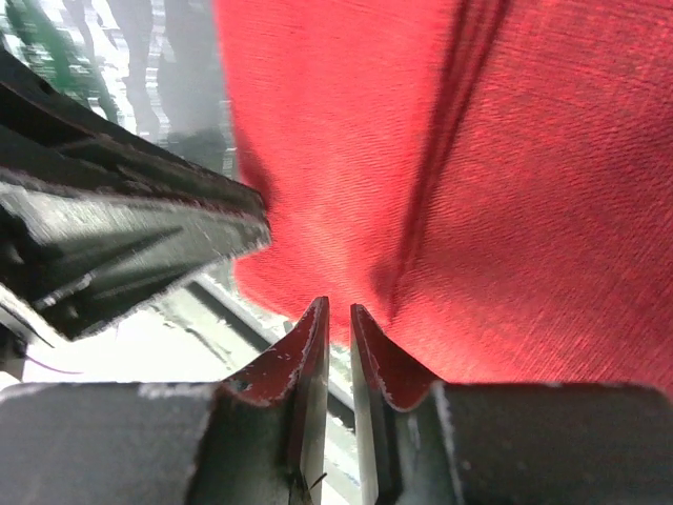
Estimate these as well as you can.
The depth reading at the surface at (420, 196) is 123 millimetres.
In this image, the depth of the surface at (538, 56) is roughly 87 millimetres.
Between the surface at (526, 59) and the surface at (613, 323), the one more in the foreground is the surface at (526, 59).
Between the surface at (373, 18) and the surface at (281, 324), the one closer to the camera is the surface at (373, 18).
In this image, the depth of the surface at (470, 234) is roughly 119 millimetres.
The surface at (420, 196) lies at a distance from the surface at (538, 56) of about 48 millimetres.
